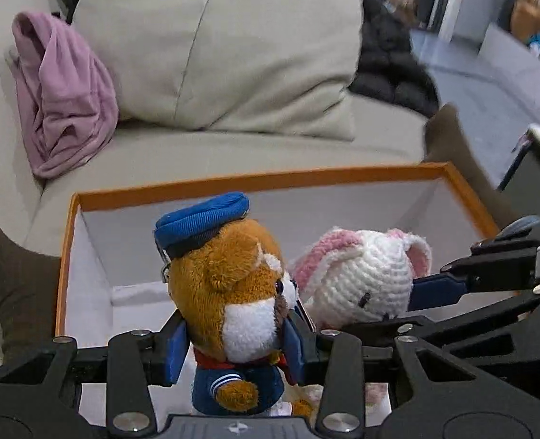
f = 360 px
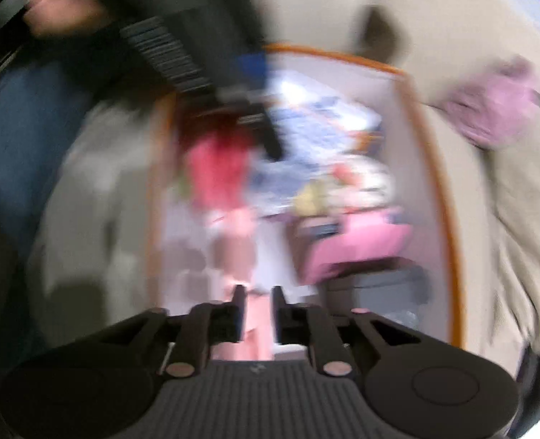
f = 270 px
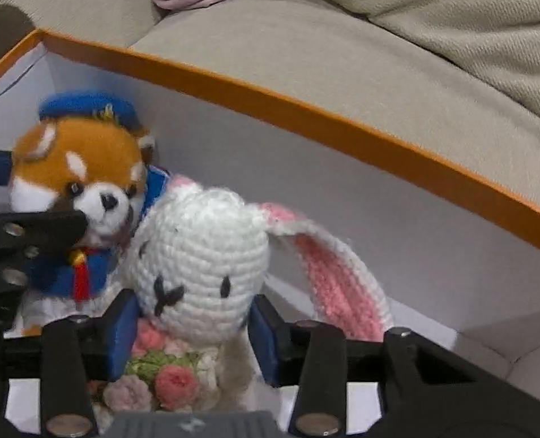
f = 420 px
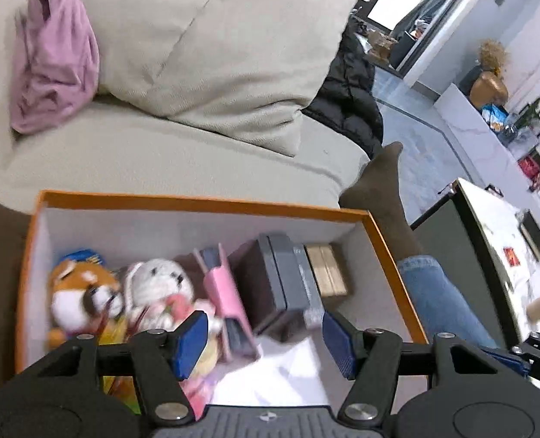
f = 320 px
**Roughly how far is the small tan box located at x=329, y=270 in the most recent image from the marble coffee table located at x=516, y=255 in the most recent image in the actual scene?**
About 28.4 inches

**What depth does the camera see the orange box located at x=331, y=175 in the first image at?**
About 9.7 inches

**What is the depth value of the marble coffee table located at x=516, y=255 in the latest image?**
About 27.2 inches

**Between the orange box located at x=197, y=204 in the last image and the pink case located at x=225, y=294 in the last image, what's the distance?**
About 2.8 inches

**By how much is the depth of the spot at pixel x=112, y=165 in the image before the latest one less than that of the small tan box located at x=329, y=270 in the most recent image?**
5.7 inches

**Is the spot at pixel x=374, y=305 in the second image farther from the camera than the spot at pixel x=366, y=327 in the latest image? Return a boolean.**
False

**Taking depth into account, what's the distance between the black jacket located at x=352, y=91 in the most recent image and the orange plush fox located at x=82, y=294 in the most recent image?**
About 23.3 inches

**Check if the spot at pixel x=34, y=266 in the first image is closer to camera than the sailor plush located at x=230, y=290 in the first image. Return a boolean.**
False

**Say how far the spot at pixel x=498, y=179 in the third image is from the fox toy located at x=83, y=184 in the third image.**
About 9.2 inches

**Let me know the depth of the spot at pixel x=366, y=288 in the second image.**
About 8.8 inches

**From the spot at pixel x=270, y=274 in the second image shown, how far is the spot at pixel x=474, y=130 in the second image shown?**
About 16.7 inches

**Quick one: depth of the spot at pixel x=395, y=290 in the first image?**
About 6.7 inches

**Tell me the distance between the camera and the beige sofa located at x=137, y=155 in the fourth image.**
About 14.5 inches

